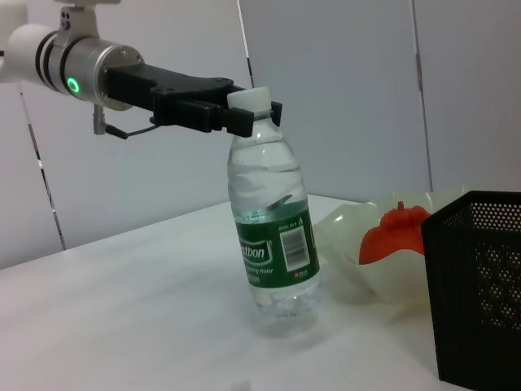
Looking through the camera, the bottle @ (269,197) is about 37.5 centimetres away.
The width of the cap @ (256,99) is 1.7 centimetres.
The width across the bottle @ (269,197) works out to 6.0 centimetres.
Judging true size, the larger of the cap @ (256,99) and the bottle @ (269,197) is the bottle.
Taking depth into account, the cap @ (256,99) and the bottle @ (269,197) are 7.4 centimetres apart.
